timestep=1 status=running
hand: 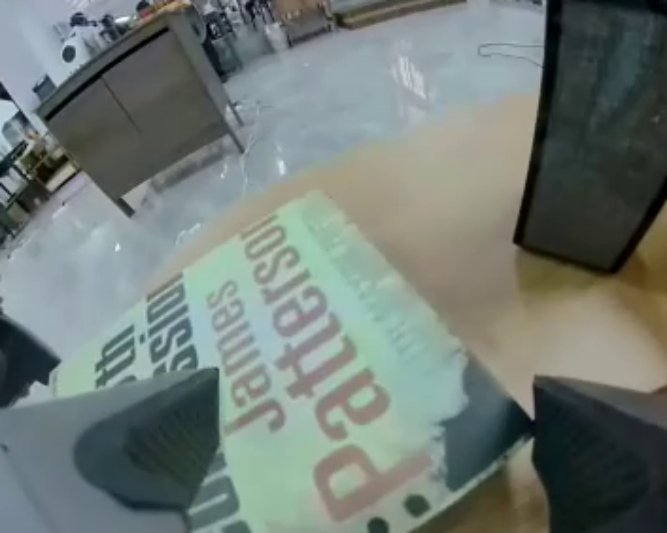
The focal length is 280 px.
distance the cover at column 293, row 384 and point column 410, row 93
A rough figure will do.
The straight-line distance between the cover at column 293, row 384 and point column 410, row 93 is 1531 millimeters.
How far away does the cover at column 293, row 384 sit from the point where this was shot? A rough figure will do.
In camera coordinates, the cover at column 293, row 384 has a depth of 125 millimeters.
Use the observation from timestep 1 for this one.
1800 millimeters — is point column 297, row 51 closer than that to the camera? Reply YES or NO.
NO.
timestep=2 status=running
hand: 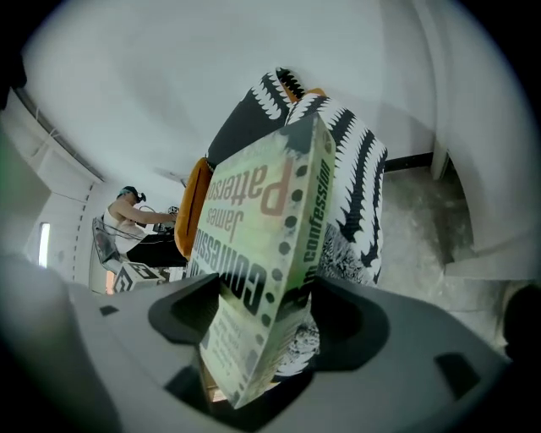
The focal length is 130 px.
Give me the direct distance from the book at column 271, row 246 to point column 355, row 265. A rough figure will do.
The actual distance between the book at column 271, row 246 and point column 355, row 265 is close to 129 millimeters.
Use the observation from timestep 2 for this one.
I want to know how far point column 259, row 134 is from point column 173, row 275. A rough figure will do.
Measured in 3D, the distance from point column 259, row 134 to point column 173, row 275 is 3501 millimeters.
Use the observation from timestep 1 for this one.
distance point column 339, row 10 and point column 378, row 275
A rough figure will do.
The distance separating point column 339, row 10 and point column 378, row 275 is roughly 3557 millimeters.
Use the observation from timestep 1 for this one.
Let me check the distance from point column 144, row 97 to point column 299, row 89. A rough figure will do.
The distance separating point column 144, row 97 and point column 299, row 89 is roughly 1024 millimeters.
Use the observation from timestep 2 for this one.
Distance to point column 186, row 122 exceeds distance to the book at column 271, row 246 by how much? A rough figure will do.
Relative to the camera, point column 186, row 122 is deeper than the book at column 271, row 246 by 397 millimeters.
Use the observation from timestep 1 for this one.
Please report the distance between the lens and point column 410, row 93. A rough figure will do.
The distance between the lens and point column 410, row 93 is 1267 millimeters.
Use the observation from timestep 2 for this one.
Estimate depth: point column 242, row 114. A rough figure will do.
Point column 242, row 114 has a depth from the camera of 352 millimeters.
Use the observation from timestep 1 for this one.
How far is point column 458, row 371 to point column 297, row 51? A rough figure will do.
distance from point column 458, row 371 to point column 297, row 51 is roughly 3219 millimeters
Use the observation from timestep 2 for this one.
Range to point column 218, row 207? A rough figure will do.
Along the camera's viewing axis, point column 218, row 207 is 108 millimeters out.
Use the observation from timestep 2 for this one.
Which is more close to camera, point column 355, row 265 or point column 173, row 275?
Of point column 355, row 265 and point column 173, row 275, nearest the camera position is point column 355, row 265.
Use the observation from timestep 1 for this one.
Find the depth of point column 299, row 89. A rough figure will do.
The depth of point column 299, row 89 is 1735 millimeters.
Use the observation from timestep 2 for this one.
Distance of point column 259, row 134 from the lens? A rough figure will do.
Along the camera's viewing axis, point column 259, row 134 is 380 millimeters out.
